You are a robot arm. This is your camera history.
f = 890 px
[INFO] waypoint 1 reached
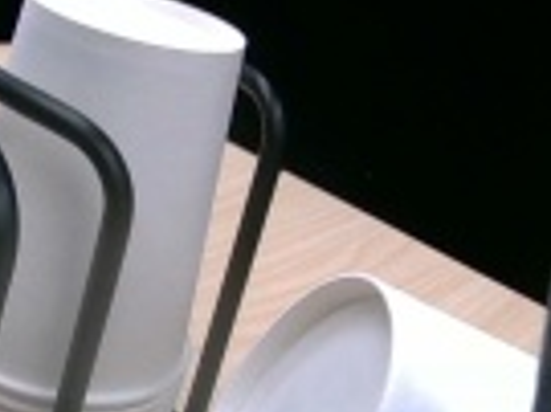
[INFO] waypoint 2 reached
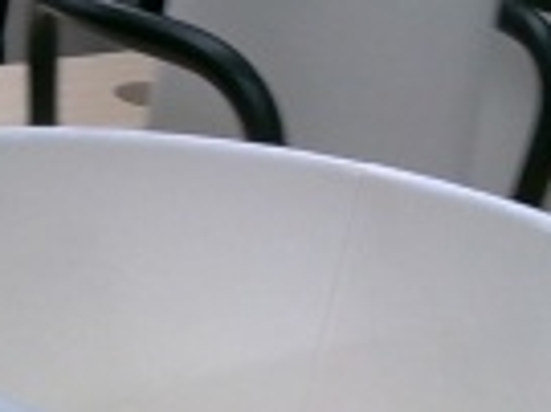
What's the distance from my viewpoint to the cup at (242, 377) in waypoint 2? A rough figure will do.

10 centimeters

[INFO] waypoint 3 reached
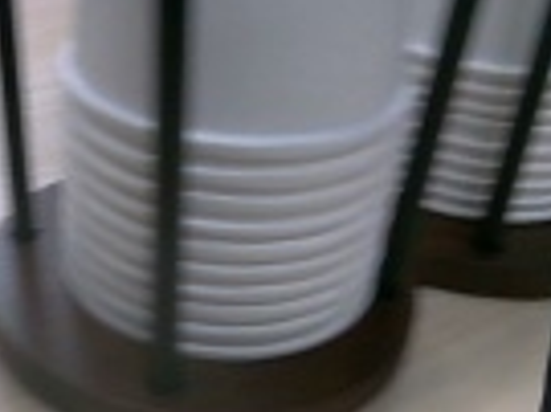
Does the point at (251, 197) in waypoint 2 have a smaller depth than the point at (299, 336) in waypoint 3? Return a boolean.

True

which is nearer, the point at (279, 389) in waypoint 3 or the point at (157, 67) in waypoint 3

The point at (157, 67) in waypoint 3

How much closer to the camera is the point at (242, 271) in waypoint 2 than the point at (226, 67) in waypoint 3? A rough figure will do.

6 centimeters

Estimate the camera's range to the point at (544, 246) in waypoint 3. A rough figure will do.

25 centimeters

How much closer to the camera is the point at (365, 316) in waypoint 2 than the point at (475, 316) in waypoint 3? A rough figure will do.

14 centimeters

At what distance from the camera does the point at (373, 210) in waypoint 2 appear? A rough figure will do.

10 centimeters

